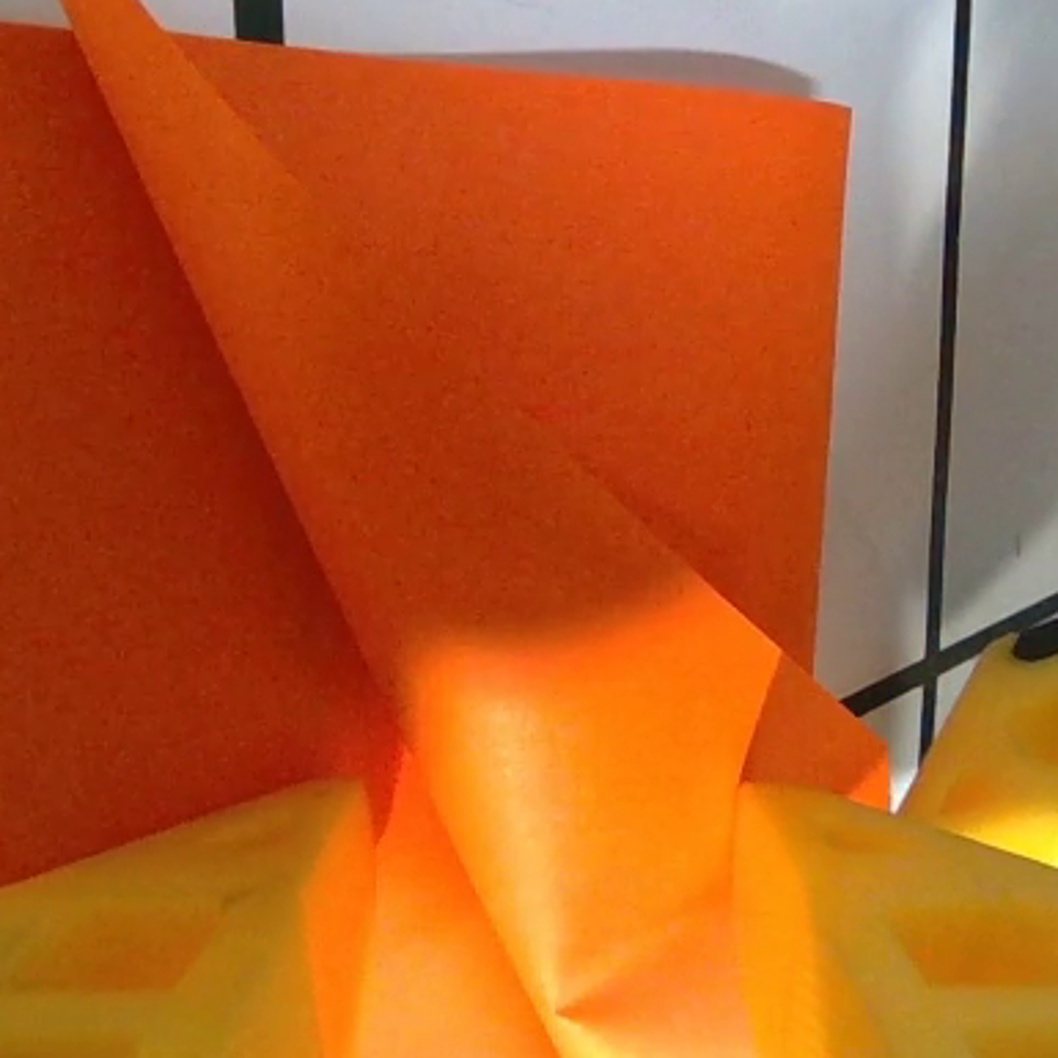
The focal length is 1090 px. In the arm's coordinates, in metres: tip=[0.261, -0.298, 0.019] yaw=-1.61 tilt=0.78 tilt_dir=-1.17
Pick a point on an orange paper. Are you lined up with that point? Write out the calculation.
Orange paper: at (564, 322)
Spot straight below the gripper: (547, 833)
Gap right in the image ~ 0.010 m
Gap up in the image ~ 0.043 m
Image right, in the arm's axes = (cos(yaw), sin(yaw)) = (cos(-1.61), sin(-1.61)) = (-0.039, -0.999)
Image up, in the arm's axes = (-sin(yaw), cos(yaw)) = (0.999, -0.039)
Move = gap right * image right + gap up * image up = 0.010 * (-0.039, -0.999) + 0.043 * (0.999, -0.039) = (0.043, -0.012) m
Goal = tip + move = (0.261, -0.298) + (0.043, -0.012) = (0.304, -0.310) m
Distance to move = sqrt(0.043**2 + (-0.012)**2) = 0.045 m
Lined up (within 0.02 m)? 0.045 >= 0.02, so no
